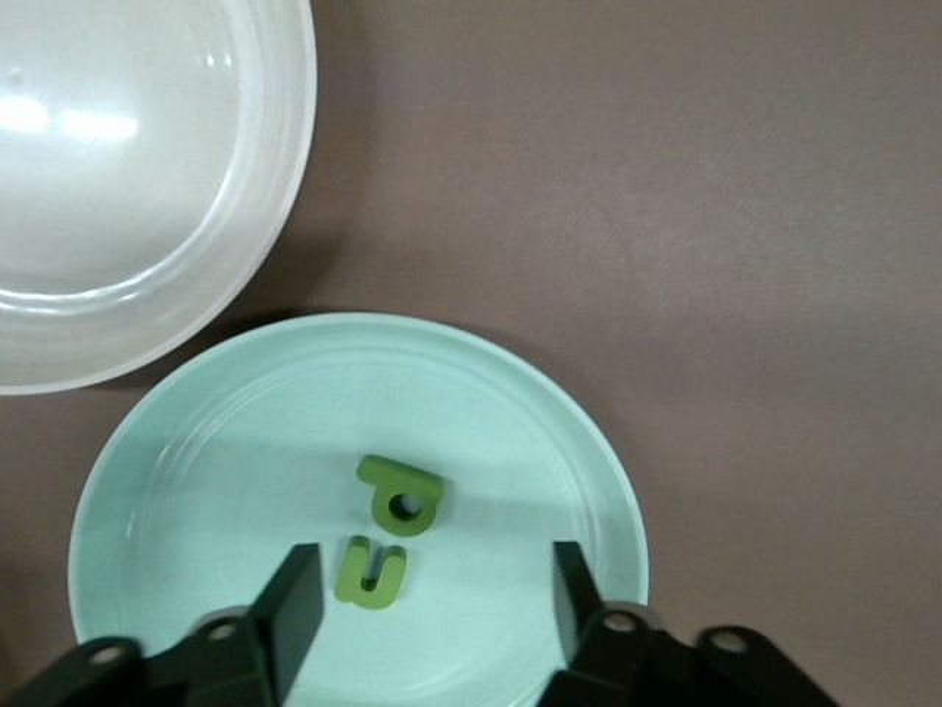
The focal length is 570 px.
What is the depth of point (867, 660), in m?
0.243
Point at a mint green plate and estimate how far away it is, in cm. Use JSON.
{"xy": [230, 467], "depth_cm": 21.0}
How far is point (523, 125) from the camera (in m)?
0.198
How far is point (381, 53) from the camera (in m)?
0.192
